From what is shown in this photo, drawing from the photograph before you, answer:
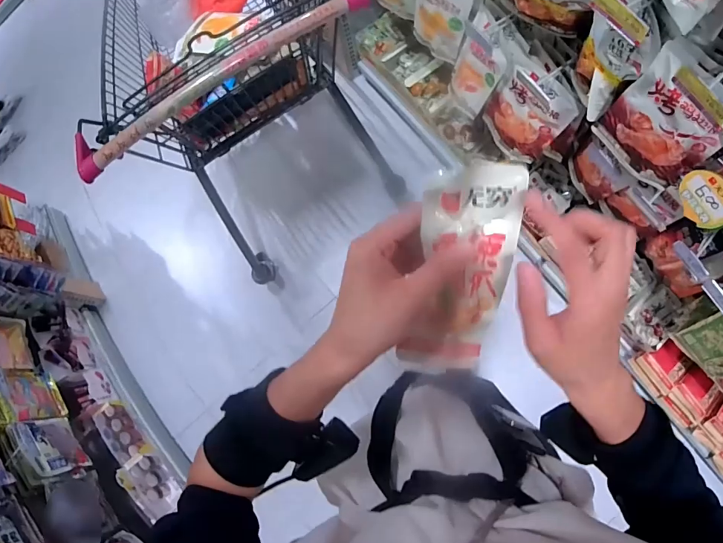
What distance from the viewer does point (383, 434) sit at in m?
0.482

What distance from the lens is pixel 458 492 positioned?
1.286 feet

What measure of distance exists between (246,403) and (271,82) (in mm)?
712

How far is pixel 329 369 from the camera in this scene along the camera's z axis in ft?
0.977

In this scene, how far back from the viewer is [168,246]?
1516 millimetres

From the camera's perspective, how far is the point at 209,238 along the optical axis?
152.5 cm

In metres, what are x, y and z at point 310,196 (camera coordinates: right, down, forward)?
(-0.169, -0.237, 1.455)

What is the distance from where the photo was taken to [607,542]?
242 millimetres

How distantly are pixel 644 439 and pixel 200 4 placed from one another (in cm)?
134.0

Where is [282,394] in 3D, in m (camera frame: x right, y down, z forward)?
(-0.058, 0.086, 0.313)

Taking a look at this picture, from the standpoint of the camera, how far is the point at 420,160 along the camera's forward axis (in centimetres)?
143.6

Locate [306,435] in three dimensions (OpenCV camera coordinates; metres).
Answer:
(-0.049, 0.132, 0.354)

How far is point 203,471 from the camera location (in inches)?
13.70

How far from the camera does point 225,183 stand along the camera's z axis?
4.958 feet
